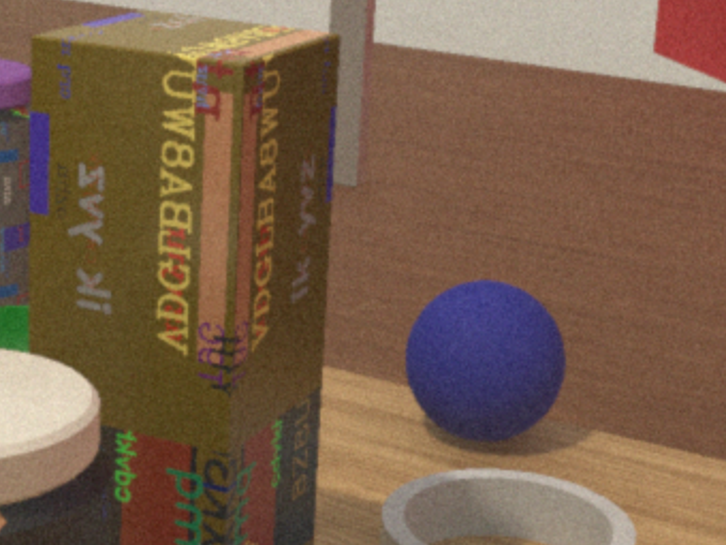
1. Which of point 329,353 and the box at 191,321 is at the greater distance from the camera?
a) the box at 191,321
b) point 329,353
b
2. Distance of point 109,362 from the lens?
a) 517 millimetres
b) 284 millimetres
a
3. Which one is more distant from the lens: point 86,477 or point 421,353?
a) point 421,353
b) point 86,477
a
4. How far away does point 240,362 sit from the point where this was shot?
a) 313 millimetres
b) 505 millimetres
b
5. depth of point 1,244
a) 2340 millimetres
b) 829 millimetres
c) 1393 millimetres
b
